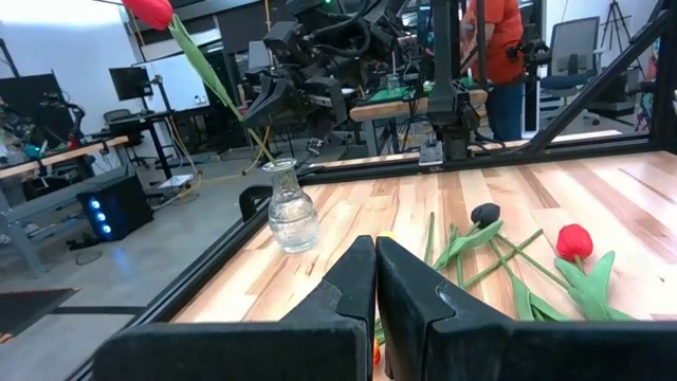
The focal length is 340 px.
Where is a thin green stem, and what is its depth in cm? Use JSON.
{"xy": [561, 282], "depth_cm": 34.6}
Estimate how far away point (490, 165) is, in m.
0.71
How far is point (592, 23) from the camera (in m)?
3.63
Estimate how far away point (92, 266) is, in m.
2.68
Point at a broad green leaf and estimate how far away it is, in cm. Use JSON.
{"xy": [551, 313], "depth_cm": 29.1}
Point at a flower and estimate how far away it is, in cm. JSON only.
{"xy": [574, 241], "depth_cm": 37.2}
